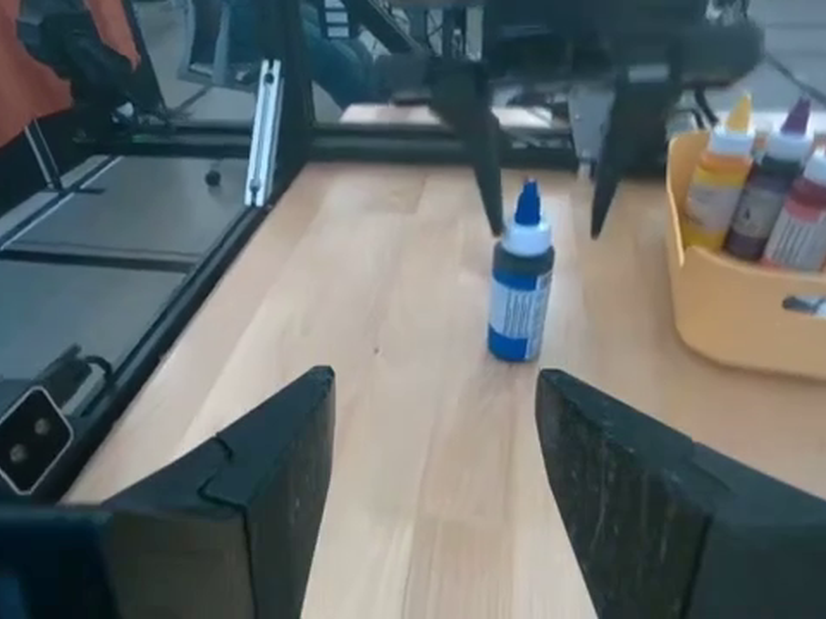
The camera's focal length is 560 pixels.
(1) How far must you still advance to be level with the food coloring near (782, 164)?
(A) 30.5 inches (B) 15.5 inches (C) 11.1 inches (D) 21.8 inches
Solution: C
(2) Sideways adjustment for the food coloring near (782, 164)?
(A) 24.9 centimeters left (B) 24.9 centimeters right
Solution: B
